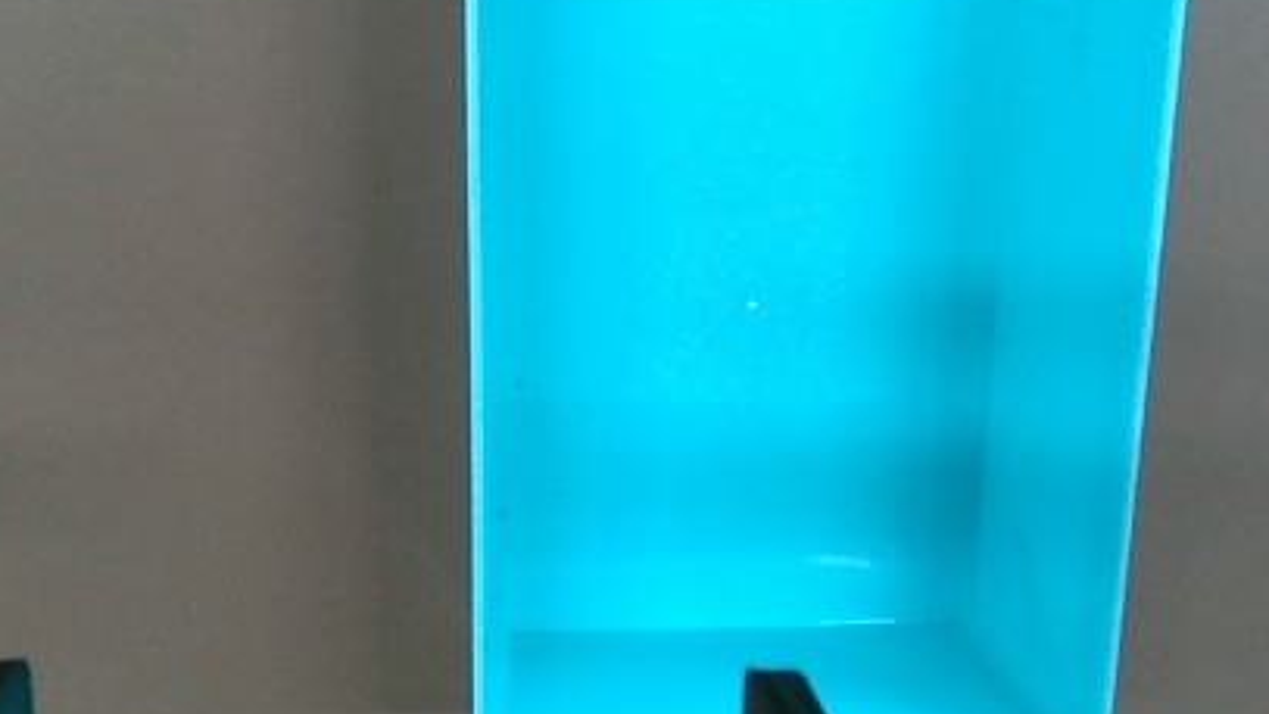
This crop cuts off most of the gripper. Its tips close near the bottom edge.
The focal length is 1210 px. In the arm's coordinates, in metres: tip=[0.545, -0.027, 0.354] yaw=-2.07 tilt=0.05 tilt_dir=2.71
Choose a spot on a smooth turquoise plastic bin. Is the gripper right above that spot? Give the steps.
Smooth turquoise plastic bin: pixel (821, 166)
Going straight down, the gripper lands at: (441, 263)
Error right in the image ≈ 0.160 m
Error up in the image ≈ 0.039 m
Image right, in the arm's axes = (cos(yaw), sin(yaw)) = (cos(-2.07), sin(-2.07)) = (-0.479, -0.878)
Image up, in the arm's axes = (-sin(yaw), cos(yaw)) = (0.878, -0.479)
Move = error right × image right + error up × image up = 0.160 × (-0.479, -0.878) + 0.039 × (0.878, -0.479) = (-0.042, -0.159) m
New position = tip + move = (0.545, -0.027) + (-0.042, -0.159) = (0.503, -0.186) m
Length of the move = √((-0.042)² + (-0.159)²) = 0.164 m
Lined up (within 0.02 m)? 0.164 ≥ 0.02, so no
